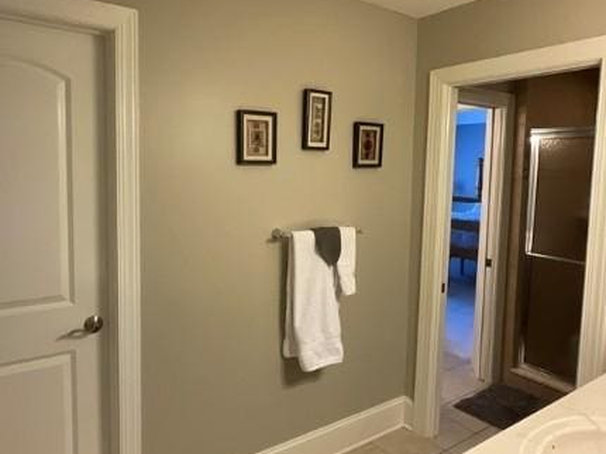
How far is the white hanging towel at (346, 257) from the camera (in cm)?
215.2
